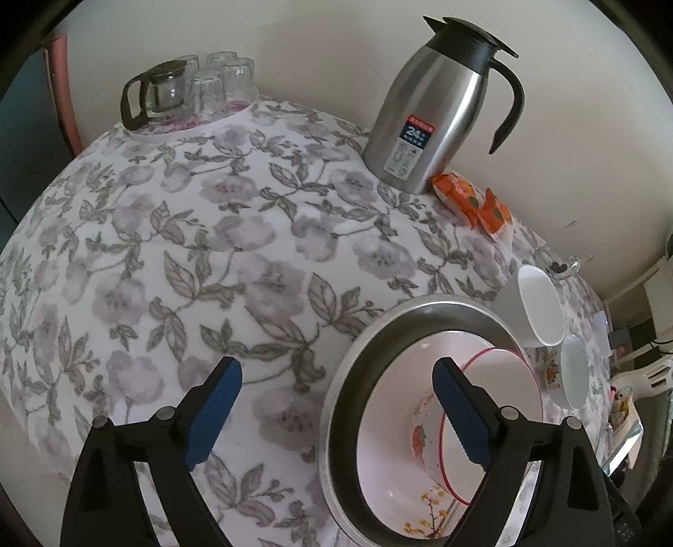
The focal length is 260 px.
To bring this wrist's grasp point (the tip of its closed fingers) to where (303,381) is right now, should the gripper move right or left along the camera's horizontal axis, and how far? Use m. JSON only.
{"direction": "left", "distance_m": 0.028}

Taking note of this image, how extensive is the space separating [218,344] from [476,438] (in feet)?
0.664

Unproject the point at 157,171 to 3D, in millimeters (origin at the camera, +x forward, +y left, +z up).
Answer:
(267, 248, 163)

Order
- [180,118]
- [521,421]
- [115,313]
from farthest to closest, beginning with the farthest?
[180,118] > [115,313] > [521,421]

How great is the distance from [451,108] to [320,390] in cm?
34.2

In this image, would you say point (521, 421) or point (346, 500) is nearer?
point (521, 421)

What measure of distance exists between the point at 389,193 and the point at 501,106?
0.954ft

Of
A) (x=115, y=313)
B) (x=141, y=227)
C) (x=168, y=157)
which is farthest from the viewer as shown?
(x=168, y=157)

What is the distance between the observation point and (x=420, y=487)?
15.3 cm

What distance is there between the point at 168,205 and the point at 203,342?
0.174 metres

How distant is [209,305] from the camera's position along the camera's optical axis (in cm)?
21.6

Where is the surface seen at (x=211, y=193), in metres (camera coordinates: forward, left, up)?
(0.270, 0.149, 0.115)

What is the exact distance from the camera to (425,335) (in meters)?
0.188

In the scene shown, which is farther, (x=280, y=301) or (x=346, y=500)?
(x=280, y=301)

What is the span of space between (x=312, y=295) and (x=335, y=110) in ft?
1.321

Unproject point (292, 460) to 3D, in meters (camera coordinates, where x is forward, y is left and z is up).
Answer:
(0.177, 0.035, -0.141)

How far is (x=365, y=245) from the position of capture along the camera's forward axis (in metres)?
0.289

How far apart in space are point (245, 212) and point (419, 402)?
254 millimetres

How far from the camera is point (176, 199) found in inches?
10.07

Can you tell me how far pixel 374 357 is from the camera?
17.1cm

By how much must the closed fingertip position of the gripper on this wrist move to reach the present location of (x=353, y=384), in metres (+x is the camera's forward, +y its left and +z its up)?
(0.028, -0.012, -0.027)

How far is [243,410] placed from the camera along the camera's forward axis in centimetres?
18.6

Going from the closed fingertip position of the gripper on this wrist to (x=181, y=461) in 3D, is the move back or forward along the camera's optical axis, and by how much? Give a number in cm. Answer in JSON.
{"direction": "back", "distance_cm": 8.2}

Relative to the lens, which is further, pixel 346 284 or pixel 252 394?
pixel 346 284

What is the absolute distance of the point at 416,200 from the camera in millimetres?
352

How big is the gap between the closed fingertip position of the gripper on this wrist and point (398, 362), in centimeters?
6.3

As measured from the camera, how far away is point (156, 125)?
0.986 feet
